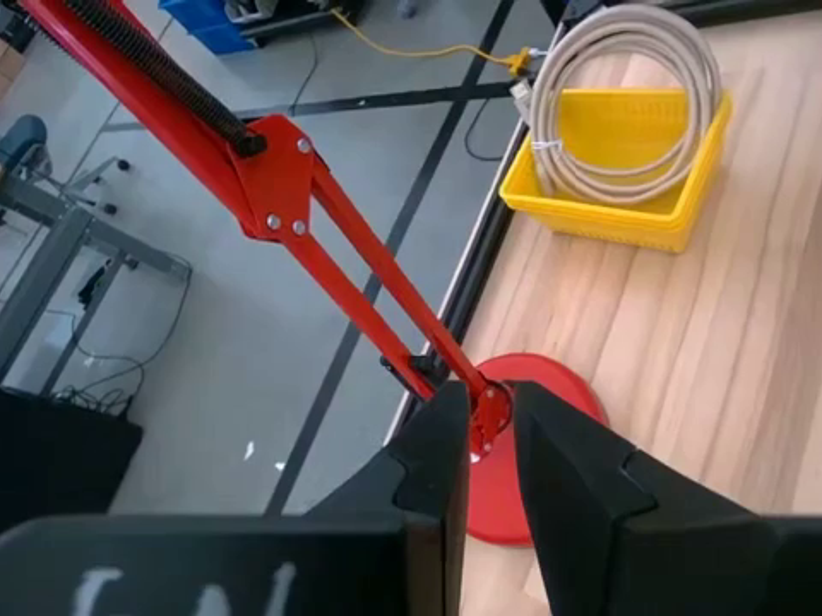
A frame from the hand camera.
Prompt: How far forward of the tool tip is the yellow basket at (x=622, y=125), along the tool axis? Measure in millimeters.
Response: about 391 mm

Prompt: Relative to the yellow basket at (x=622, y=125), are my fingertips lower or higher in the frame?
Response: lower

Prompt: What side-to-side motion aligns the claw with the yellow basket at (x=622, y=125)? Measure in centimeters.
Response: 13.8 cm right

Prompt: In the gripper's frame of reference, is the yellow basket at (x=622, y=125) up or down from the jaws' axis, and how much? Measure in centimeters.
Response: 4.5 cm up

